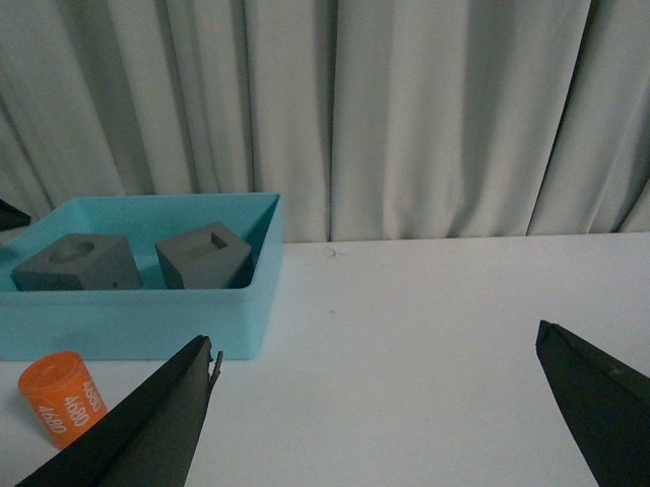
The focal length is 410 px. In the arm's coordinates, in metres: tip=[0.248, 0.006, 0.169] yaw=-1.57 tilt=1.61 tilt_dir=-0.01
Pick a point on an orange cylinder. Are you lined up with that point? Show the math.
Orange cylinder: pixel (57, 386)
Going straight down, the gripper lands: below the picture
Offset right in the picture ≈ -0.231 m
Offset up in the picture ≈ 0.157 m
Picture right, in the arm's axes = (cos(yaw), sin(yaw)) = (cos(-1.57), sin(-1.57)) = (0.001, -1.000)
Picture up, in the arm's axes = (-sin(yaw), cos(yaw)) = (1.000, 0.001)
Move = offset right × picture right + offset up × picture up = -0.231 × (0.001, -1.000) + 0.157 × (1.000, 0.001) = (0.157, 0.231) m
Target = tip + move = (0.248, 0.006) + (0.157, 0.231) = (0.405, 0.237) m
Distance to move = √(0.157² + 0.231²) = 0.279 m
Lined up (within 0.02 m)? 0.279 ≥ 0.02, so no
